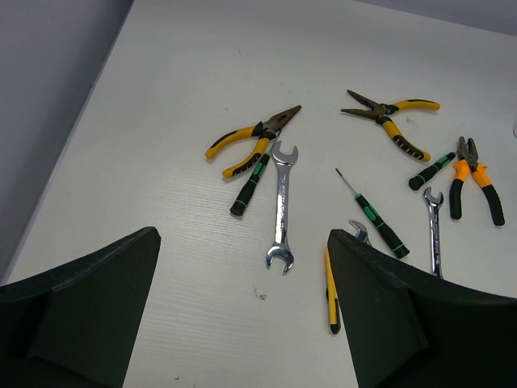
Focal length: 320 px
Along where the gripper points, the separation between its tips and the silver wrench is 6.8 in.
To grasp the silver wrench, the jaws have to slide right.
